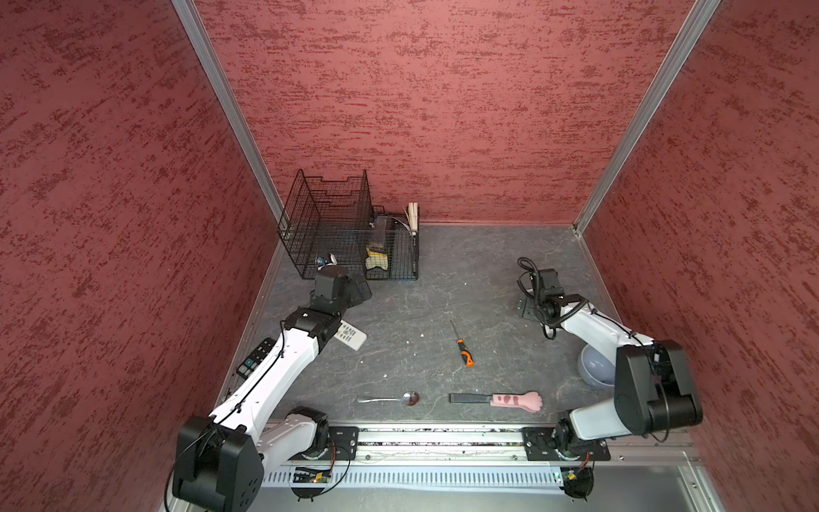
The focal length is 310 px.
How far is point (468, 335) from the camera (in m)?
0.942
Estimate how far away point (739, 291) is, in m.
0.653
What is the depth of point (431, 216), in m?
1.247
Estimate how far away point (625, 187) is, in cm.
102.1
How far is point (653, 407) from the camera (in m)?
0.440
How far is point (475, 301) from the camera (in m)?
1.026
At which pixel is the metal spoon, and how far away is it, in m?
(411, 398), 0.798 m
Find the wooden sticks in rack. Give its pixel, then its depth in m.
(412, 211), 0.989 m
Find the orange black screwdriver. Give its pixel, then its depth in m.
(467, 357), 0.869 m
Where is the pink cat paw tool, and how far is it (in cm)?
(532, 401), 79.4 cm
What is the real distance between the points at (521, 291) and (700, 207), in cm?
47.0
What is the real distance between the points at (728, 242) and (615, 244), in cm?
39.3
